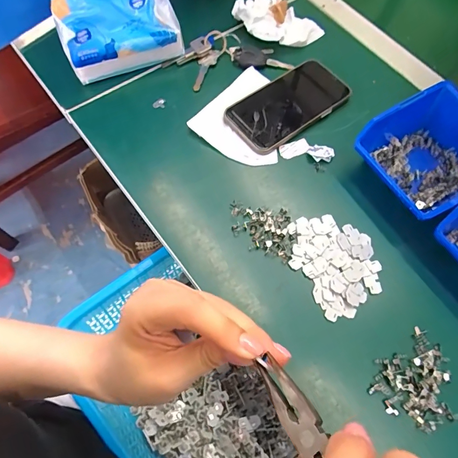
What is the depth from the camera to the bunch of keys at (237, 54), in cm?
47.8
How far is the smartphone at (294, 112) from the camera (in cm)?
45.6
